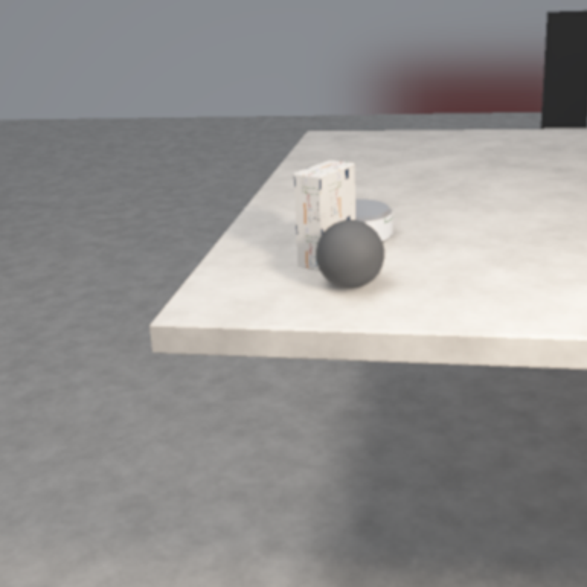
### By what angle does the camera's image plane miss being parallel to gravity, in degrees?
22 degrees

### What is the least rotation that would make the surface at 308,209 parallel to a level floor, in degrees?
90 degrees

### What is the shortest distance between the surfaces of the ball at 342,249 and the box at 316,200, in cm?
1.8 cm

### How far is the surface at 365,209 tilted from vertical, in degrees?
89 degrees

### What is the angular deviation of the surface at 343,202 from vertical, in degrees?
0 degrees

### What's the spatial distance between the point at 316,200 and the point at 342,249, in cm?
8.2 cm

